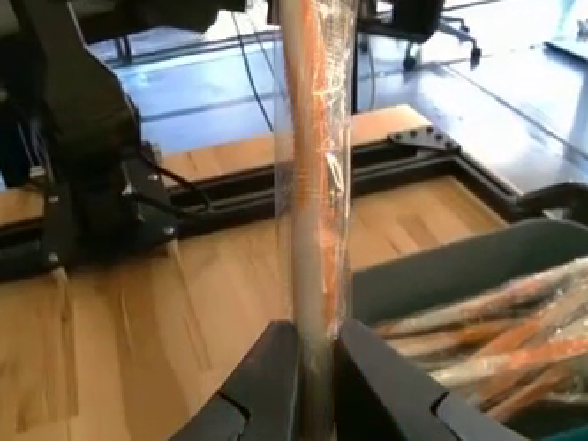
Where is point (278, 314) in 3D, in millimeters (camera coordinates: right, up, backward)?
(-14, -77, -464)

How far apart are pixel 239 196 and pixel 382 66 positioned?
2.844m

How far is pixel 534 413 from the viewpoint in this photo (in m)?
0.346

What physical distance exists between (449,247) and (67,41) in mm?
339

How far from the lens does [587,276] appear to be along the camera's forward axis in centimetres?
36.6

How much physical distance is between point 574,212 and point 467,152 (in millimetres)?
134

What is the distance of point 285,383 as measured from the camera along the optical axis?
0.076 meters

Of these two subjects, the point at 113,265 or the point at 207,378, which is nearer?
the point at 207,378

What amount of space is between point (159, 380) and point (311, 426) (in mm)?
349

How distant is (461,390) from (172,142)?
2.397 metres

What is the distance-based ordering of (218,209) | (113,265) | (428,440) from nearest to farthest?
(428,440)
(113,265)
(218,209)

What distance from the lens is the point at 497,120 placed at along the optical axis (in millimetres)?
2621

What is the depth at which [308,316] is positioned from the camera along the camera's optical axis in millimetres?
96

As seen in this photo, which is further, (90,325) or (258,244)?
(258,244)

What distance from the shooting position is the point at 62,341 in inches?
17.72

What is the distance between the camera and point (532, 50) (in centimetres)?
328.0

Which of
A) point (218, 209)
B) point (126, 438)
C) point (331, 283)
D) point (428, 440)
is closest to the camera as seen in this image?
point (428, 440)

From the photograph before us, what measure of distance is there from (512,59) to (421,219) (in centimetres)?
296.0

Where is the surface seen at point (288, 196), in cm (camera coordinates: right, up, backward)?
(-0.1, 0.4, -9.9)

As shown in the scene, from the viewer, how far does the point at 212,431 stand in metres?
0.062

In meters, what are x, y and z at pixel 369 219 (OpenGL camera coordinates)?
(0.074, 0.000, -0.568)

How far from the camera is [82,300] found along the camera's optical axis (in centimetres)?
49.0

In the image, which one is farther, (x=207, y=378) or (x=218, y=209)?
(x=218, y=209)
